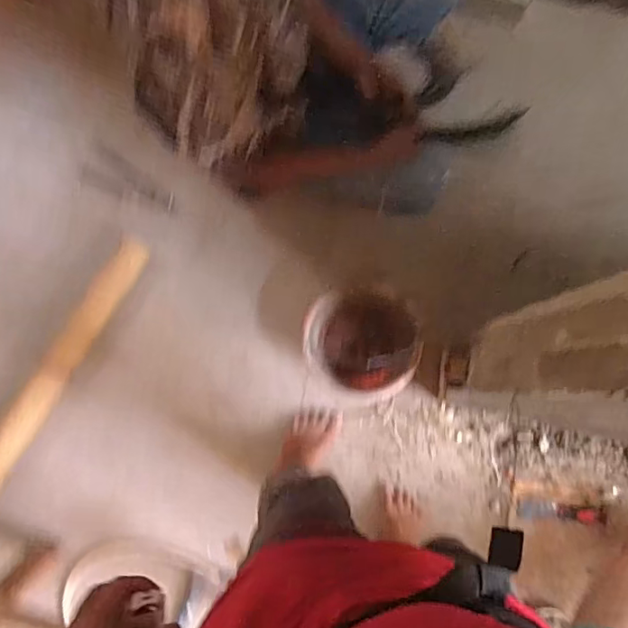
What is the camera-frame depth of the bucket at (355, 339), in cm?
116.2
